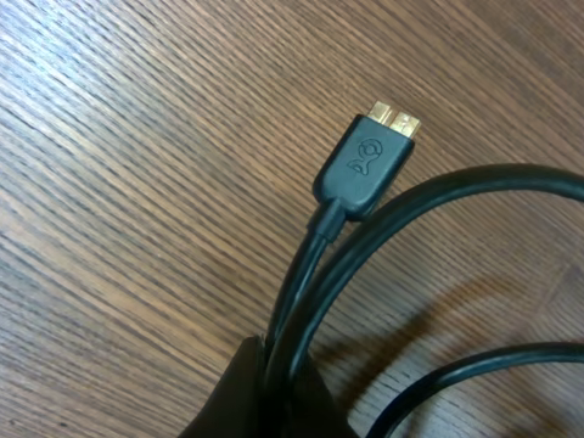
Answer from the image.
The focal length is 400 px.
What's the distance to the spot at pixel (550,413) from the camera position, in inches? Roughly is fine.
It's 6 inches away.

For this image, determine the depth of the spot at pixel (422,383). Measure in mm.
Roughly 128 millimeters from the viewpoint.

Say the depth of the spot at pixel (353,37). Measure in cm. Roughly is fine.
Depth: 12 centimeters.

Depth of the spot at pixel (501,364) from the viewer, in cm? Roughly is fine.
The spot at pixel (501,364) sits about 13 centimeters away.

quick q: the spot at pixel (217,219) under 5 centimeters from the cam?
no

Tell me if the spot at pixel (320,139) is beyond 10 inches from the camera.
no

